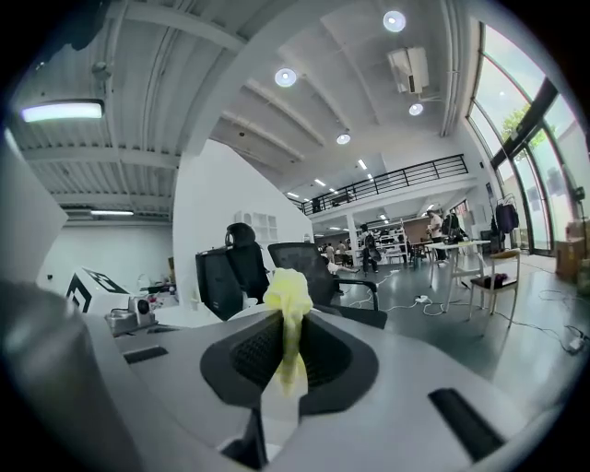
Let me know the depth of the spot at 395,184.
Answer:
4.44 m
which one is more distant the spot at 322,113 or the spot at 394,279
Answer:
The spot at 322,113
Is the camera more than 2 m away from the spot at 381,203? Yes or no?
Answer:
Yes
What's the z-distance of the spot at 209,288 from the camera?
Answer:
1.39 m
How much more remote from the camera is the spot at 257,219 than the spot at 235,269?
Answer:
1.90 m
